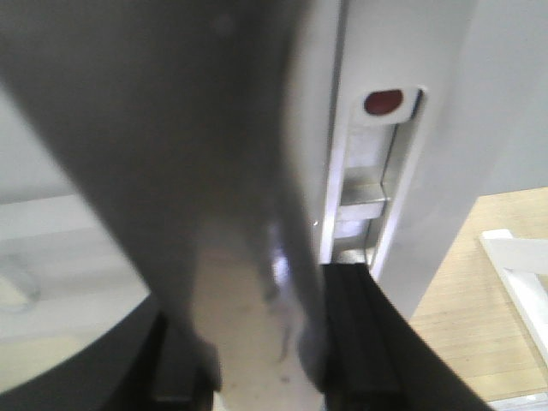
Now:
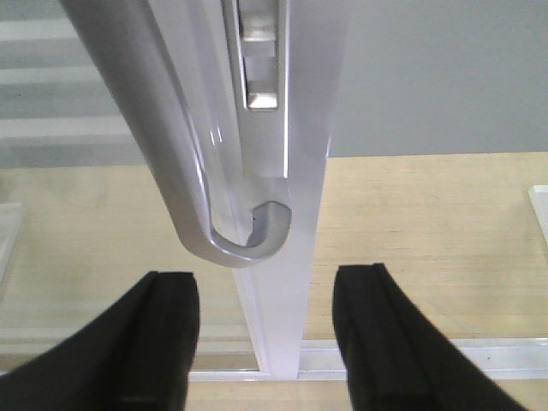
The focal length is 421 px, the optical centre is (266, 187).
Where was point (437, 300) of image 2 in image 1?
hidden
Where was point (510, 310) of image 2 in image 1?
[483, 377]
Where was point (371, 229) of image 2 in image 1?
hidden
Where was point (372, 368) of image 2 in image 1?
on the gripper
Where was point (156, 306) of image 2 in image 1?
on the gripper
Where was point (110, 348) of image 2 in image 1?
on the gripper
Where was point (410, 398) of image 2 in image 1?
on the gripper
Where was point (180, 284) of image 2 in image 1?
on the gripper
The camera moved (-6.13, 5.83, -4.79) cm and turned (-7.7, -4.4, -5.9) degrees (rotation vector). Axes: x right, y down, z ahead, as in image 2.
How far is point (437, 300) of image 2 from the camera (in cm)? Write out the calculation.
In image 1: hidden, so can't triangulate
Depth ~ 107.7 cm
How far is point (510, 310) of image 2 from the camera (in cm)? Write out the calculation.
In image 1: (483, 377)
Lens distortion: small
With the camera's turn undone = (483, 377) rotated by (7.7, 4.4, 5.9) degrees = (495, 341)
Parallax in y = 341 - 310 = 31 px
Pixels from centre = 341 - 187 = 154 px
Depth = (focal length * move down - pixels from centre * move ahead) / parallax = (421 * 5.83 - 154 * (-4.79)) / 31 = (2454.43 - (-737.66)) / 31 = 3192.09 / 31 = 103.0 cm
